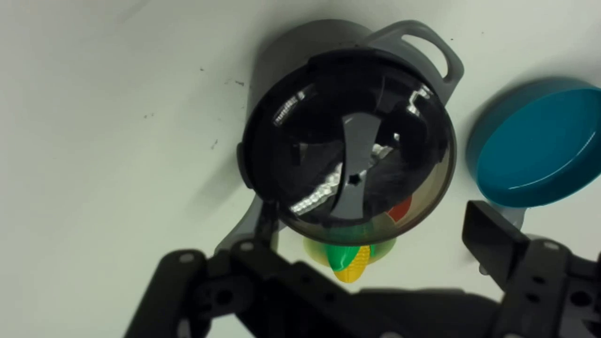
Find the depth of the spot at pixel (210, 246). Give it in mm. 353 millimeters
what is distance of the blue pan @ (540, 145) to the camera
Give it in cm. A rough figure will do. 30 centimeters
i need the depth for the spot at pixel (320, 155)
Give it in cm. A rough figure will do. 17 centimeters
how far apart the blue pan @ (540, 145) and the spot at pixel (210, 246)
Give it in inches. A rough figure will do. 13 inches
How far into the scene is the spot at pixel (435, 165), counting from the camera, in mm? 185 millimeters
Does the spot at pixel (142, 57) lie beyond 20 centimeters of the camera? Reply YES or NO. YES
